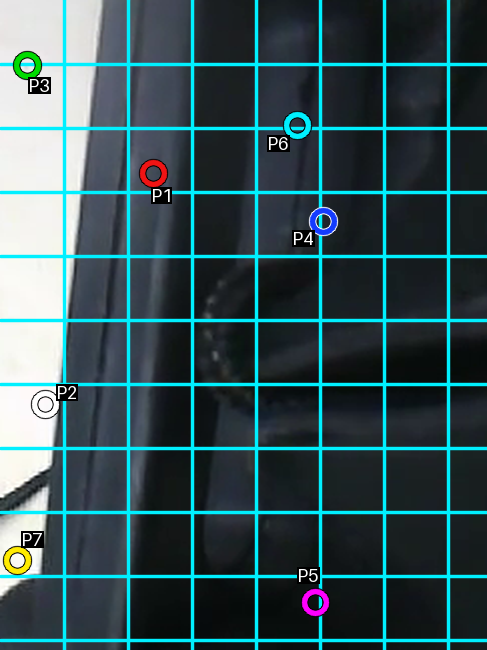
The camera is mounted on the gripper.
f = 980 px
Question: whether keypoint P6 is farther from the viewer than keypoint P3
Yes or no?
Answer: no

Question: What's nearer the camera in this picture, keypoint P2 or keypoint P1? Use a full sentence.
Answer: Comparing how far keypoint P2 and keypoint P1 are from the camera, the nearer is keypoint P1.

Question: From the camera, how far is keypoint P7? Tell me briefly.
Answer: Measured from the camera, keypoint P7 is 47.7 cm away.

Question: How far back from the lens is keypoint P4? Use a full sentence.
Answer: The distance between the lens and keypoint P4 is 15.1 cm.

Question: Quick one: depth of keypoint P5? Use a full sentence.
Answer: The distance from the camera to keypoint P5 comes out to 13.6 cm.

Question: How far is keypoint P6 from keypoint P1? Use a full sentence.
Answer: The estimated distance from keypoint P1 to keypoint P6 is 4.0 cm.

